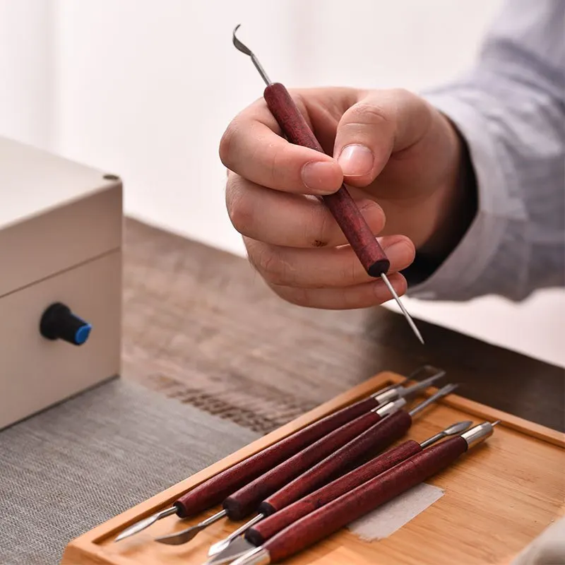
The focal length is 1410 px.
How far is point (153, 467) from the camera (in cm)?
62.1
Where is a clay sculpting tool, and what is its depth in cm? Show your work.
Position in the image: (275, 455)
Endpoints: (114, 540), (442, 371)
Size in pixels = √((442 - 114)² + (540 - 371)²) = 369 px
Physical size ≈ 14.7 cm
Distance = focal length × physical size / size in pixels = 1410 × 14.7 / 369 = 56.2 cm
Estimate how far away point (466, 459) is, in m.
0.597
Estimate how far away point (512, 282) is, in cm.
87.8
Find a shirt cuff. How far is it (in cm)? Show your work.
Position in the image: (487, 203)
Endpoints: (466, 298), (479, 94)
Size in pixels = √((479 - 466)² + (298 - 94)²) = 204 px
Physical size ≈ 11.8 cm
Distance = focal length × physical size / size in pixels = 1410 × 11.8 / 204 = 81.6 cm
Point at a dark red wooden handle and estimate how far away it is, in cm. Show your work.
Position in the image: (363, 499)
Endpoints: (268, 551), (465, 441)
Size in pixels = √((465 - 268)² + (551 - 441)²) = 226 px
Physical size ≈ 8.6 cm
Distance = focal length × physical size / size in pixels = 1410 × 8.6 / 226 = 53.7 cm
